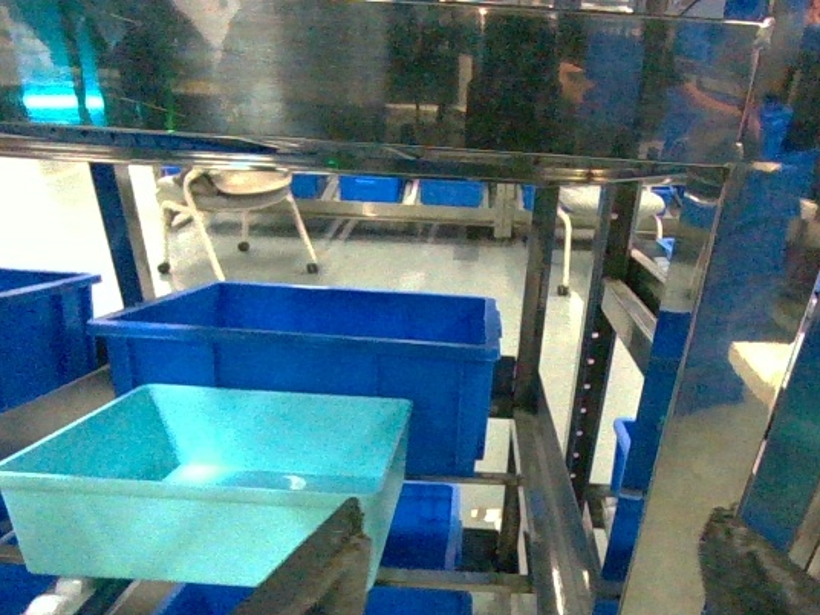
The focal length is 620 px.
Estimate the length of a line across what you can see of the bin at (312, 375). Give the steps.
True span: about 44.4 cm
Opposite edges: (111, 362), (491, 388)
Span in pixels = sqrt((491 - 111)^2 + (388 - 362)^2) = 381 px
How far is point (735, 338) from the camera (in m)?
0.190
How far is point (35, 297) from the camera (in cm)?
86.3
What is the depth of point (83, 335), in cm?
97.7
